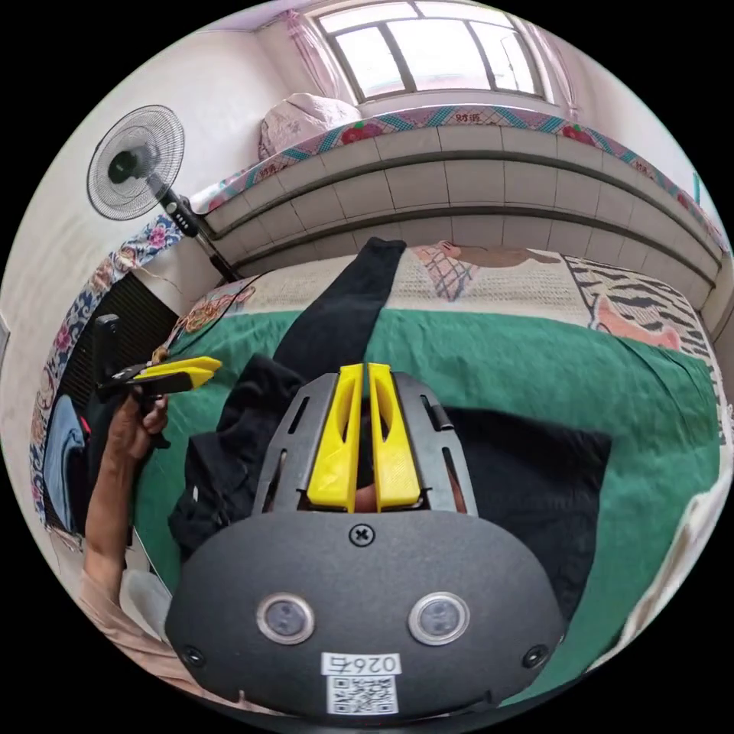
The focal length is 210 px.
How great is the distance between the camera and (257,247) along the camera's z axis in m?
1.162

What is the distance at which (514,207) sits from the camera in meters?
0.674

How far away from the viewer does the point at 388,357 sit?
0.353m

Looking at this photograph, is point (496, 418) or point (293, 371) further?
point (293, 371)

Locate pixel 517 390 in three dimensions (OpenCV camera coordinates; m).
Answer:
(0.211, 0.026, 0.261)

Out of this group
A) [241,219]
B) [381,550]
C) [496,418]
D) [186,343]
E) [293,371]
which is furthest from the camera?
[241,219]

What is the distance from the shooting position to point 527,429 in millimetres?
223

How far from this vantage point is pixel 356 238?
102.9cm

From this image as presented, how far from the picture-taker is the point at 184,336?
710mm

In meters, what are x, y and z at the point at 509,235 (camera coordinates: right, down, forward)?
(0.700, -0.674, 0.800)

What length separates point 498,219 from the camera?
75.2 centimetres

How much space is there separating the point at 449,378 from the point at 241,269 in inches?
64.42

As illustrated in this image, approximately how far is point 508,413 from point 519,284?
0.302m

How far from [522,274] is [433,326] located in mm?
271

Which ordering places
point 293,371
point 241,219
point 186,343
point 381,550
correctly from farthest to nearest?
point 241,219 > point 186,343 > point 293,371 > point 381,550

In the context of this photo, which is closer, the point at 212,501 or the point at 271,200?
the point at 212,501

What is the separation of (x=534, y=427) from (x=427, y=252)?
1.582 ft

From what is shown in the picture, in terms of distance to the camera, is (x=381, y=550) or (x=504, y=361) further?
(x=504, y=361)

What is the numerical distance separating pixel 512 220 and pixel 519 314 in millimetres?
835

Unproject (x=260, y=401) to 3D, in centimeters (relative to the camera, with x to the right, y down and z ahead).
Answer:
(-20.4, 5.6, 37.3)

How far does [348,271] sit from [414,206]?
0.634 metres

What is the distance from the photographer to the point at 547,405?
235mm

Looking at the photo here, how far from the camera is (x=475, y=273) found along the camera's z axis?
1.371ft
